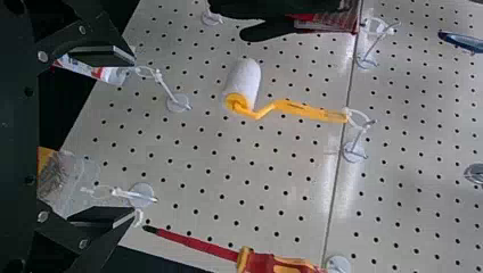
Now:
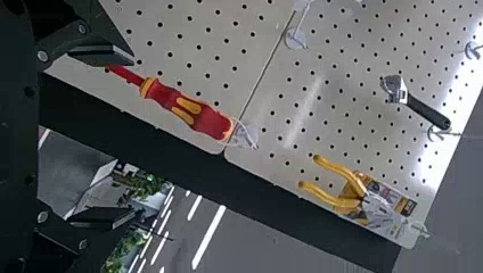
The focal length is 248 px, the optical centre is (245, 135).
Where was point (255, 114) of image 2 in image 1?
[339, 240]
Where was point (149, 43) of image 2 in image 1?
[221, 195]
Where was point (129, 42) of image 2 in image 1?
[204, 200]
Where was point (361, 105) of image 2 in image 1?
[449, 199]
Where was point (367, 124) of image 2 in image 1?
[466, 219]
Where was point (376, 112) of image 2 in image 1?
[470, 202]
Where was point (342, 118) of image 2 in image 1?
[434, 220]
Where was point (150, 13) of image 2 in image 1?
[218, 168]
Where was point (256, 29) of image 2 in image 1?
[314, 153]
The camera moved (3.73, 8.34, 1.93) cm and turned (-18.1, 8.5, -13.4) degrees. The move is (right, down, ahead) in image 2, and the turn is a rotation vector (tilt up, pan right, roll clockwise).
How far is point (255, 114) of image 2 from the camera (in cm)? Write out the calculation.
Match in image 1: (339, 240)
Lens distortion: small
Corrected for the turn = (339, 240) rotated by (18.1, -8.5, 13.4) degrees = (278, 167)
Parallax in y = 167 − 114 = 53 px
Pixels from centre = 167 − 135 = 32 px
Depth = (focal length × move down − pixels from centre × move ahead) ÷ parallax = (248 × 8.34 − 32 × 1.93) ÷ 53 = (2068.32 − 61.76) ÷ 53 = 2006.56 ÷ 53 = 37.9 cm
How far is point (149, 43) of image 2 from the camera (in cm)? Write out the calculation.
Match in image 1: (221, 195)
Lens distortion: small
Corrected for the turn = (221, 195) rotated by (18.1, -8.5, 13.4) degrees = (180, 105)
Parallax in y = 105 − 43 = 62 px
Pixels from centre = 105 − 135 = -30 px
Depth = (focal length × move down − pixels from centre × move ahead) ÷ parallax = (248 × 8.34 − (-30) × 1.93) ÷ 62 = (2068.32 − (-57.9)) ÷ 62 = 2126.22 ÷ 62 = 34.3 cm
